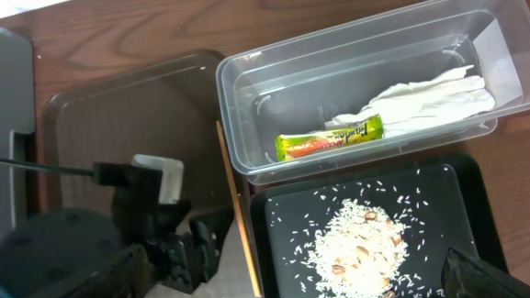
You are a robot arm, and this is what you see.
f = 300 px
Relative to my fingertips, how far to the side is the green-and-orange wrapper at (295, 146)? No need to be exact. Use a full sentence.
The TCP must translate sideways to align with the green-and-orange wrapper, by 3 mm to the right.
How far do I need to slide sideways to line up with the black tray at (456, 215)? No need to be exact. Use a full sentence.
The lateral move that lines the hand up with the black tray at (456, 215) is 199 mm to the right.
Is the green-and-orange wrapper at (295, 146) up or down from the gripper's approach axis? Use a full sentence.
For pointing at the green-and-orange wrapper at (295, 146), the required vertical shift in gripper coordinates is down.
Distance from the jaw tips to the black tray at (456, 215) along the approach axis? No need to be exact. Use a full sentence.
Ignoring sideways offset, the black tray at (456, 215) is ahead of the fingertips along the tool axis by 232 mm.
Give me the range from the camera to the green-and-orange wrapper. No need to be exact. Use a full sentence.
Seen from the camera, the green-and-orange wrapper lies at a depth of 371 mm.
